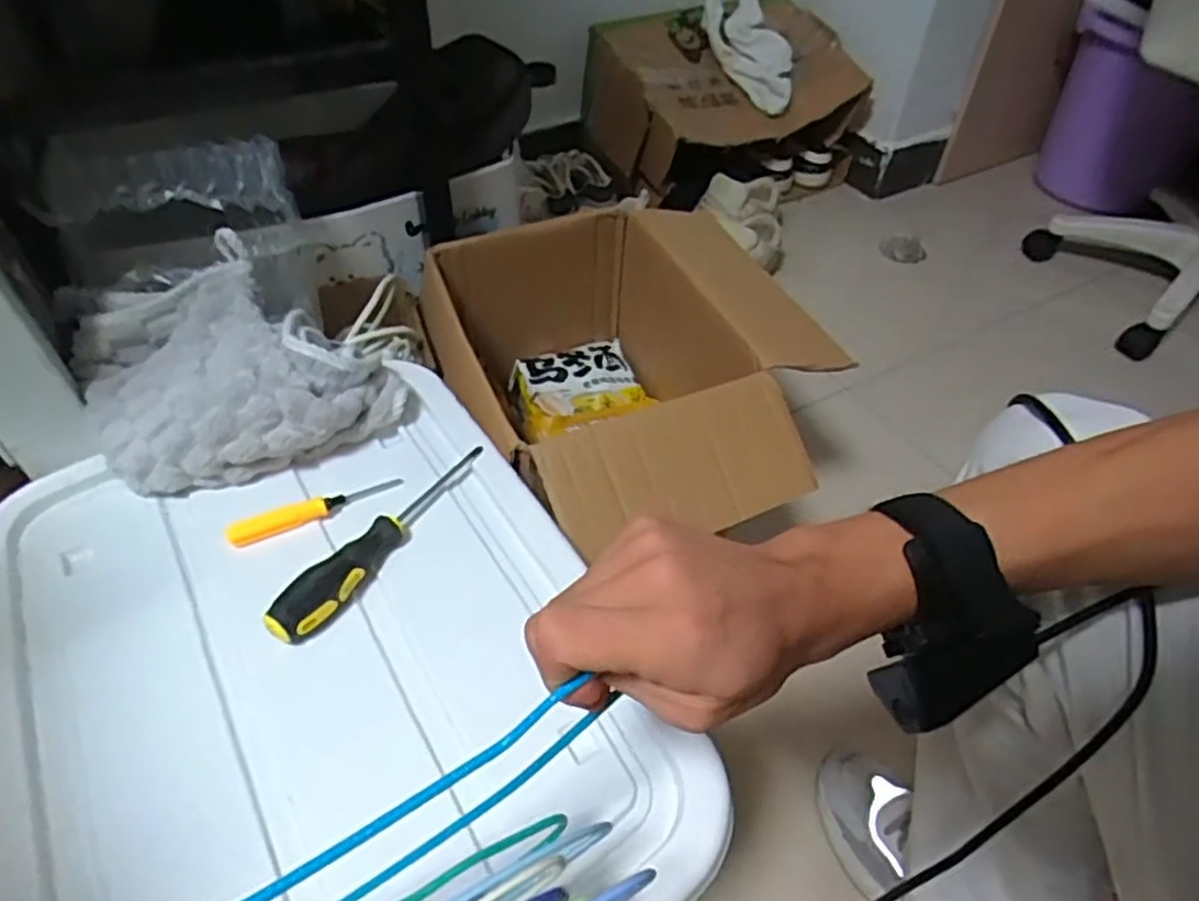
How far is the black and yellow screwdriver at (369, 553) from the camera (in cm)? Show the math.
Opposite edges: (282, 641), (479, 446)
Real size across the line of sight: about 20.1 cm
Apparent size = sqrt((479 - 282)^2 + (641 - 446)^2) = 277 px
Focal length: about 730 px
Distance from the camera = focal length * real size / apparent size = 730 * 20.1 / 277 = 53.0 cm
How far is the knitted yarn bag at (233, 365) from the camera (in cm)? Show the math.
Opposite edges: (74, 356), (413, 356)
Real size across the line of sight: about 28.1 cm
Apparent size = 413 - 74 = 339 px
Distance from the camera = focal length * real size / apparent size = 730 * 28.1 / 339 = 60.5 cm
